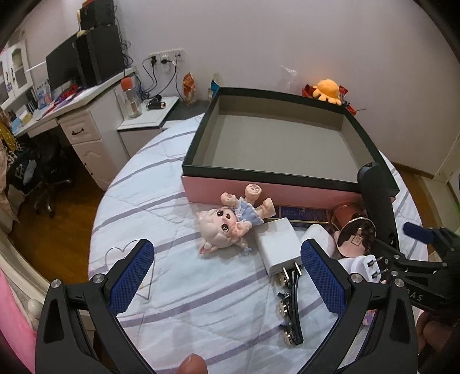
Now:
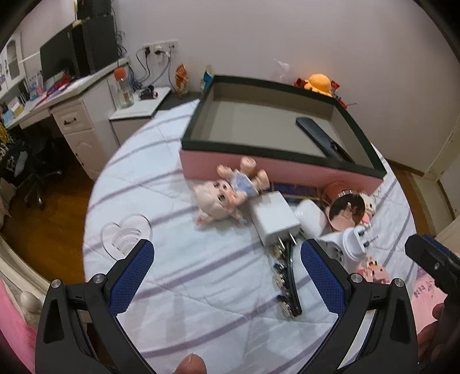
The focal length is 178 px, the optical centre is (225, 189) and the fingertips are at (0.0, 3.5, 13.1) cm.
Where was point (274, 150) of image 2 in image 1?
[280, 175]
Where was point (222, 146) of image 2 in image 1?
[225, 172]
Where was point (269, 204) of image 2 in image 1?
[275, 232]
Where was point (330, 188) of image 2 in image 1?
[340, 210]
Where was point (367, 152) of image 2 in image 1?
[379, 166]
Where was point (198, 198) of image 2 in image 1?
[201, 227]
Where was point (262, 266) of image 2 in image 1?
[266, 295]
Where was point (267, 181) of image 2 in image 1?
[272, 209]
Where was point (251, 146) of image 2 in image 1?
[256, 172]
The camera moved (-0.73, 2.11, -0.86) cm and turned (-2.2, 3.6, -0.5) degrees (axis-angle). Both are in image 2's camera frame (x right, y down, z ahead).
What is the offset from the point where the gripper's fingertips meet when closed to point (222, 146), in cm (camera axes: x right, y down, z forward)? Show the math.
In image 1: (225, 172)
Lens distortion: small
Without the rotation = (225, 172) rotated by (2.2, -3.6, 0.5) degrees = (214, 165)
Parallax in y = 165 − 146 = 19 px
Pixels from centre = 165 − 189 = -24 px
Depth = (focal length × move down − pixels from centre × move ahead) ÷ parallax = (178 × 2.11 − (-24) × (-0.86)) ÷ 19 = (375.58 − 20.64) ÷ 19 = 354.94 ÷ 19 = 18.7 cm
Right of the camera = (x − centre x) × depth ÷ focal length = (222 − 225) × 18.7 ÷ 178 = -0.3 cm
Down from the camera = (y − centre y) × depth ÷ focal length = (146 − 189) × 18.7 ÷ 178 = -4.5 cm
From the fingertips = (right, down, depth) − fingertips = (-0.3, -4.5, 18.7) − (0.0, 3.5, 13.1) = (-0.3, -8.0, 5.6) cm
Between the fingers? no
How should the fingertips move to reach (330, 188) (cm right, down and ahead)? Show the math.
In image 1: (340, 210)
Lens distortion: too large to triangulate
Depth by eye ≈ 19.6 cm
Right of the camera ≈ 13.2 cm
Down from the camera ≈ -0.1 cm
From the fingertips = (right, down, depth) − fingertips = (13.2, -0.1, 19.6) − (0.0, 3.5, 13.1) = (13.2, -3.6, 6.5) cm
Between the fingers? no
